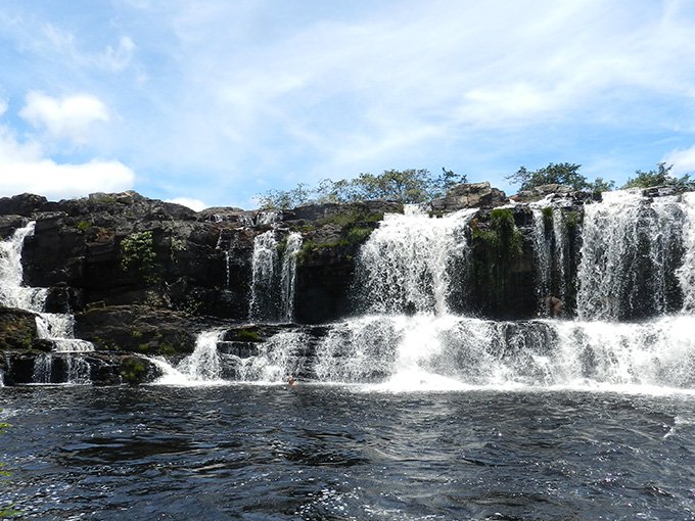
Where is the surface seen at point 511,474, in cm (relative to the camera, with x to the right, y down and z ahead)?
(238, 310, 777)

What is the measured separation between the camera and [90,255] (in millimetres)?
27732

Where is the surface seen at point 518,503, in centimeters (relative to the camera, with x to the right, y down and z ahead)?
(212, 301, 664)

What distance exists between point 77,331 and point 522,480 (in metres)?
21.1

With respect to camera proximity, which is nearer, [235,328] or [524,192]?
[235,328]

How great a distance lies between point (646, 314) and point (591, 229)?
13.6 ft

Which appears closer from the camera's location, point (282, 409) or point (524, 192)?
point (282, 409)

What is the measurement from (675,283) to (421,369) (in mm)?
10998

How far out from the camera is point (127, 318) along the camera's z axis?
23.5m

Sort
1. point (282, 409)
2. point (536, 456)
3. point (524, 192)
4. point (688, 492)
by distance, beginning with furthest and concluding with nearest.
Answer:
point (524, 192)
point (282, 409)
point (536, 456)
point (688, 492)

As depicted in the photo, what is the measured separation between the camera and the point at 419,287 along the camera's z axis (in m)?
25.2

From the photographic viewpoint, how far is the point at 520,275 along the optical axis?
79.8ft

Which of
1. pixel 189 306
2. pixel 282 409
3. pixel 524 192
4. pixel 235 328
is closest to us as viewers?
pixel 282 409

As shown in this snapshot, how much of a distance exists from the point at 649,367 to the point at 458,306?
8.70 metres

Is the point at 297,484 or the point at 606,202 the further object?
the point at 606,202

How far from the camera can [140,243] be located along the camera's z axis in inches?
1075

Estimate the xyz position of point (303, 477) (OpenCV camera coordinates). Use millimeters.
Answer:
(-648, 3171, 7859)

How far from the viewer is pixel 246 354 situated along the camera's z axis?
20776 mm

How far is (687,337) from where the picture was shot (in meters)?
18.5

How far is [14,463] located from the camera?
8.76 metres

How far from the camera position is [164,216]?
102 ft

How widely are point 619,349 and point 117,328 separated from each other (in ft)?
64.6

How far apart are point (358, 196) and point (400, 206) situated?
1950 cm
